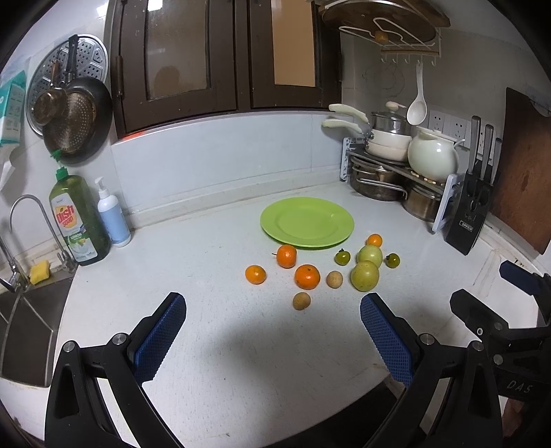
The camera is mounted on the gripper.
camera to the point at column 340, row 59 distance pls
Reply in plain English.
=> Seen from the camera, the point at column 340, row 59 lies at a depth of 56.2cm.
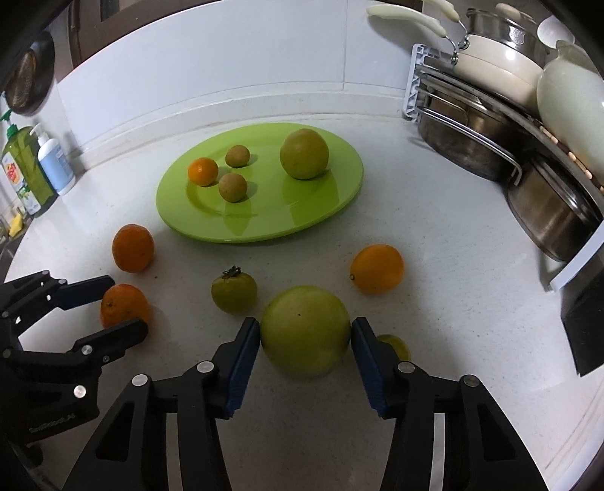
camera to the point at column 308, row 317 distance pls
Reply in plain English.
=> Seen from the camera, the point at column 308, row 317 lies at a depth of 10.4cm.
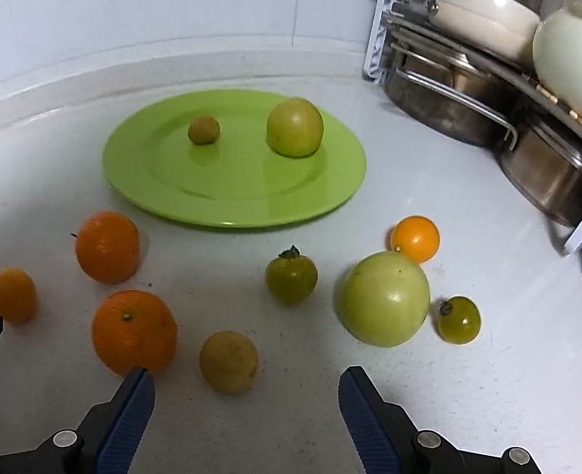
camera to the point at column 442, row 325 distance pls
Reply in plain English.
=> Seen from the camera, the point at column 442, row 325 lies at a depth of 18.5cm.
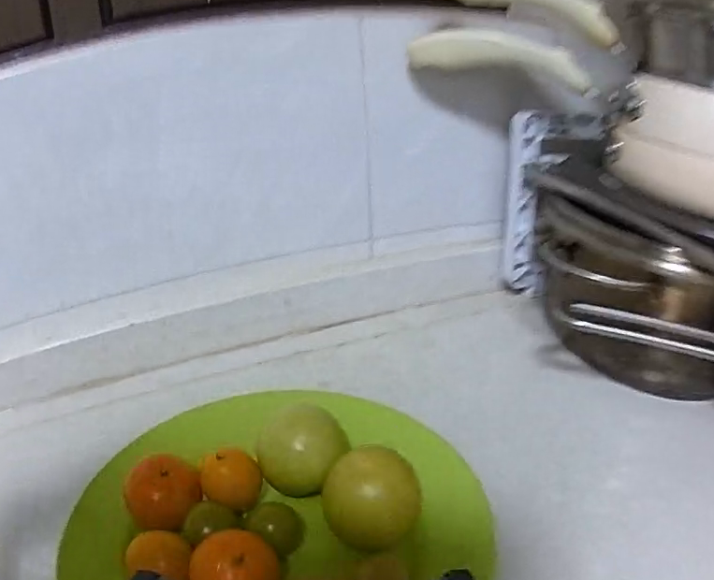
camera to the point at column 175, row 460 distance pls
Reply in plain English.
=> Seen from the camera, the point at column 175, row 460 lies at a depth of 28.0cm.
